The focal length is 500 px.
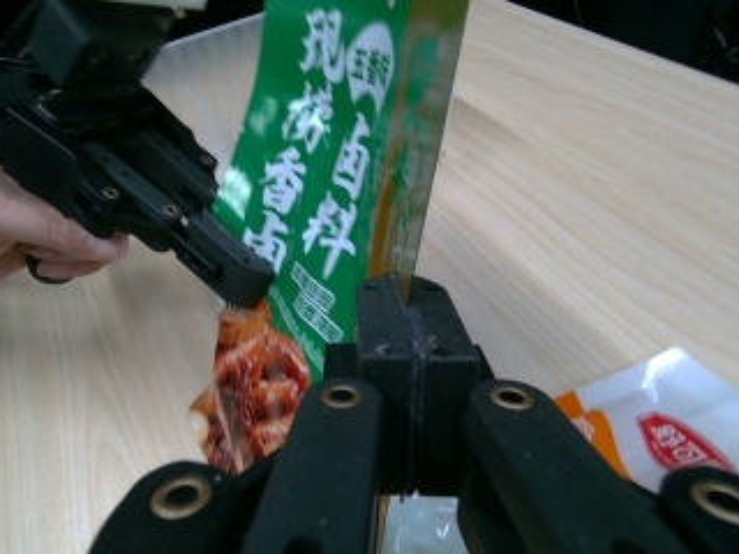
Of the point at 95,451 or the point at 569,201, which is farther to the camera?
the point at 569,201

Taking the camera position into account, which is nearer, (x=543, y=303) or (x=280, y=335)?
(x=280, y=335)

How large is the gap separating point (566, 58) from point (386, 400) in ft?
1.641

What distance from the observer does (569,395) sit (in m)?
0.235

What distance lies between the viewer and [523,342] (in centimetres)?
27.2

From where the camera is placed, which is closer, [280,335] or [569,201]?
[280,335]

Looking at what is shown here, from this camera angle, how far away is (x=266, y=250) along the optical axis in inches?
7.83

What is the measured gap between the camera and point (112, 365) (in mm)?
286

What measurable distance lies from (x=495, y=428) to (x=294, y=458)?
25 mm

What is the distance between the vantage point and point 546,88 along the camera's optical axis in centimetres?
45.0

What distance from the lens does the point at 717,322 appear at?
0.270m

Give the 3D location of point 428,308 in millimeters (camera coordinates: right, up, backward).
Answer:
(11, -6, -94)

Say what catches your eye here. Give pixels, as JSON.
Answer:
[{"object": "pouch", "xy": [342, 174]}]

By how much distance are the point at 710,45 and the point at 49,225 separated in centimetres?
155.2

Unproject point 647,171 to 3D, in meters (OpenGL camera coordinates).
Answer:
(0.194, 0.074, -0.359)

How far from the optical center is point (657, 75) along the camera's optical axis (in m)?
0.447

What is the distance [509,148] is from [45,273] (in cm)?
32.6

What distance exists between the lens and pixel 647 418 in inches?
8.76
